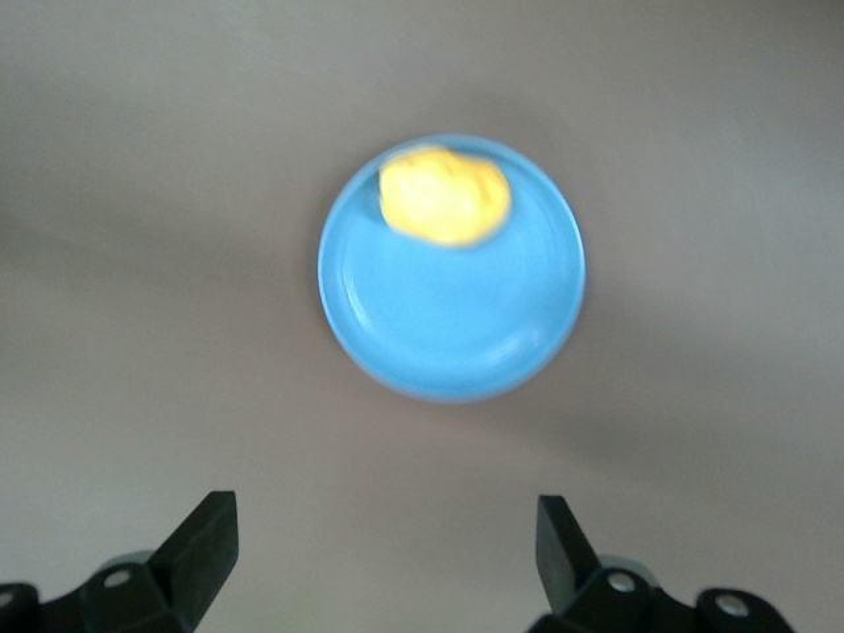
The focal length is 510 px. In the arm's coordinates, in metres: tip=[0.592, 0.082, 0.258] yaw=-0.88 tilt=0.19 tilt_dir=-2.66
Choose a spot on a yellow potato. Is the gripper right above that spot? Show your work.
Yellow potato: at (446, 198)
Spot straight below the gripper: (420, 300)
Offset right in the picture ≈ 0.018 m
Offset up in the picture ≈ 0.082 m
Picture right, in the arm's axes = (cos(yaw), sin(yaw)) = (cos(-0.88), sin(-0.88)) = (0.637, -0.771)
Picture up, in the arm's axes = (-sin(yaw), cos(yaw)) = (0.771, 0.637)
Move = offset right · picture right + offset up · picture up = 0.018 · (0.637, -0.771) + 0.082 · (0.771, 0.637) = (0.075, 0.038) m
Target = tip + move = (0.592, 0.082) + (0.075, 0.038) = (0.667, 0.120) m
Distance to move = √(0.075² + 0.038²) = 0.084 m
Lined up (within 0.02 m)? 0.084 ≥ 0.02, so no
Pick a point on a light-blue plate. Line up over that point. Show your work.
Light-blue plate: at (443, 323)
Spot straight below the gripper: (420, 300)
Offset right in the picture ≈ 0.017 m
Offset up in the picture ≈ -0.020 m
Picture right, in the arm's axes = (cos(yaw), sin(yaw)) = (cos(-0.88), sin(-0.88)) = (0.637, -0.771)
Picture up, in the arm's axes = (-sin(yaw), cos(yaw)) = (0.771, 0.637)
Move = offset right · picture right + offset up · picture up = 0.017 · (0.637, -0.771) + (-0.020) · (0.771, 0.637) = (-0.005, -0.026) m
Target = tip + move = (0.592, 0.082) + (-0.005, -0.026) = (0.587, 0.056) m
Distance to move = √((-0.005)² + (-0.026)²) = 0.026 m
Lined up before the move (within 0.02 m)? 0.026 ≥ 0.02, so no
